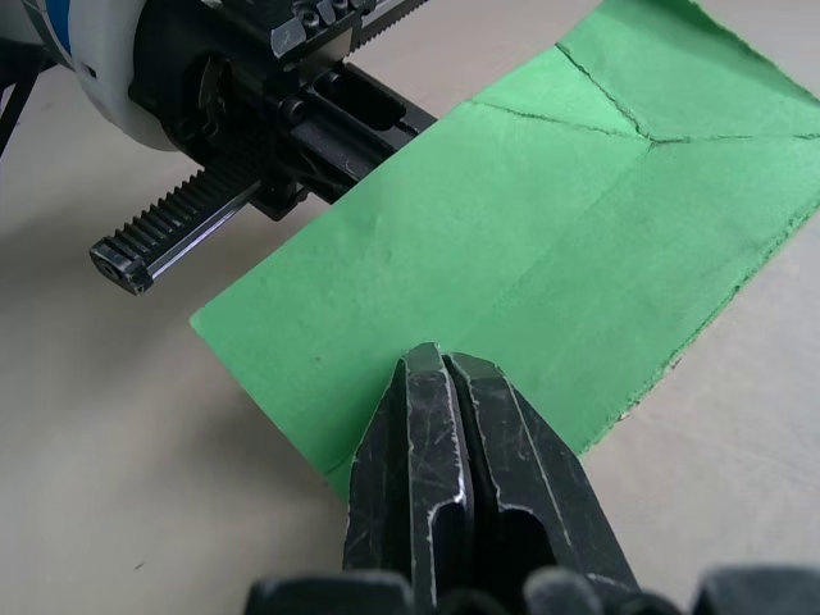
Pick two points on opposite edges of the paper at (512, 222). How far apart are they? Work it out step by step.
True size ≈ 7.7 cm
Edge pixels: (435, 126), (646, 390)
Size in the image = sqrt((646 - 435)^2 + (390 - 126)^2) = 338 px
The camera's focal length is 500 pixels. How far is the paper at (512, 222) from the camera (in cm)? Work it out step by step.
Distance from the camera = focal length * true size / size in the image = 500 * 7.7 / 338 = 11.4 cm
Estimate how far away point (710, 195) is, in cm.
11.1
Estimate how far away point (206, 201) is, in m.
0.12
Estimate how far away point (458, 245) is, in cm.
11.6
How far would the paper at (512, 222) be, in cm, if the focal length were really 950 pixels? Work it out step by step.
Distance from the camera = focal length * true size / size in the image = 950 * 7.7 / 338 = 21.6 cm
